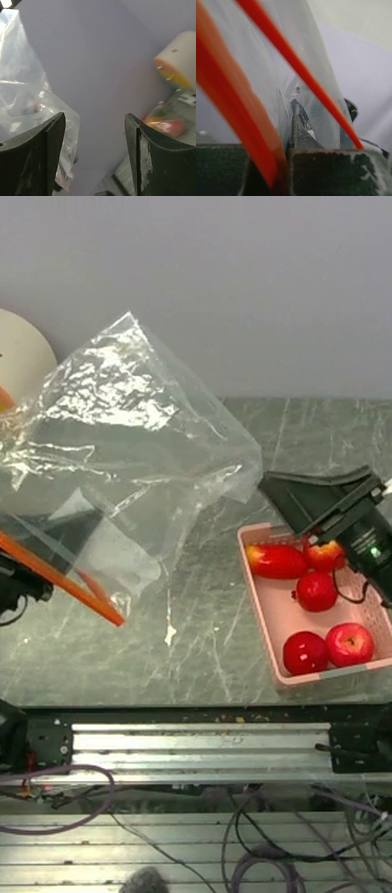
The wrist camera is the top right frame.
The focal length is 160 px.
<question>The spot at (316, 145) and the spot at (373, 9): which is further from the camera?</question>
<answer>spot at (373, 9)</answer>
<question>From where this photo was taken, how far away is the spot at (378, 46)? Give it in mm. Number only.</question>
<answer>550</answer>
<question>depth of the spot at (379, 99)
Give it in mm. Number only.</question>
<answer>569</answer>
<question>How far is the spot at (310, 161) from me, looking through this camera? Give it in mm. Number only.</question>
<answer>32</answer>
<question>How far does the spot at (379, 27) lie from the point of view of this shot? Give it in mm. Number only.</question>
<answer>543</answer>
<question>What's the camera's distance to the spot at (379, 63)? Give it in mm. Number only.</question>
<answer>554</answer>
